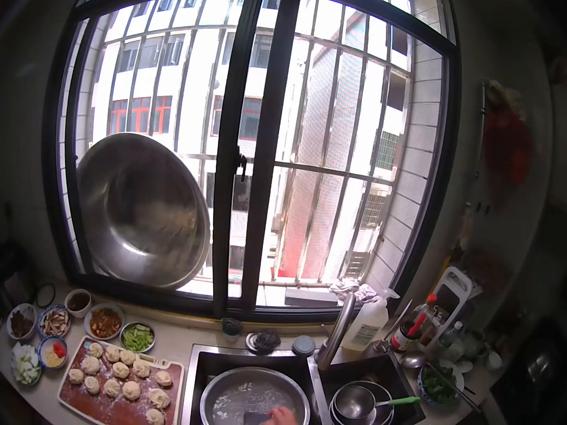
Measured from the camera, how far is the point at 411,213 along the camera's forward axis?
77.7cm

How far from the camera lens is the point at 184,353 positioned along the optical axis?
1.732ft

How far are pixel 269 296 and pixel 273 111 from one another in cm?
69.3

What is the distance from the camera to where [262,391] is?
1.870 feet

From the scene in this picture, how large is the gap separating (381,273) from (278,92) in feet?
2.888

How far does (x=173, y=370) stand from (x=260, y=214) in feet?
1.770

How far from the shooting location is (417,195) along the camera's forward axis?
0.748 metres

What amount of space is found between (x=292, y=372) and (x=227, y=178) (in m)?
0.655

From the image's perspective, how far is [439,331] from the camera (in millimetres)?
573

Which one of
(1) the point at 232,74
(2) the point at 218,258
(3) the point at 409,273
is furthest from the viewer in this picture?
(3) the point at 409,273

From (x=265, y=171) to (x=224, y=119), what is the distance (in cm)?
17.5

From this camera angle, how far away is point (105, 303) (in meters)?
0.566

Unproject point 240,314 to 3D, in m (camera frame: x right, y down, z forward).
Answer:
(-0.152, 0.364, 0.705)

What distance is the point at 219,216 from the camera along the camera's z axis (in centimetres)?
54.0

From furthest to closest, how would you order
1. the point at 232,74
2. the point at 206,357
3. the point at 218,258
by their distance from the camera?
1. the point at 206,357
2. the point at 218,258
3. the point at 232,74

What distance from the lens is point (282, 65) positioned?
0.470 meters

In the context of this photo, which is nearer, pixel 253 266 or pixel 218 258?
pixel 218 258

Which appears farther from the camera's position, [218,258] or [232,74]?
[218,258]

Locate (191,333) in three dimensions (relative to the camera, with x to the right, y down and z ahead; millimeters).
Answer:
(-314, 415, 614)

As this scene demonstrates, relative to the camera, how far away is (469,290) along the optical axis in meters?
0.497

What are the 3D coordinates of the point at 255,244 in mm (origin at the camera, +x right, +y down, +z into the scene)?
(-82, 93, 634)

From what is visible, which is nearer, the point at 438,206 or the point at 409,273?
the point at 438,206

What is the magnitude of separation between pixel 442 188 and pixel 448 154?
0.396 ft
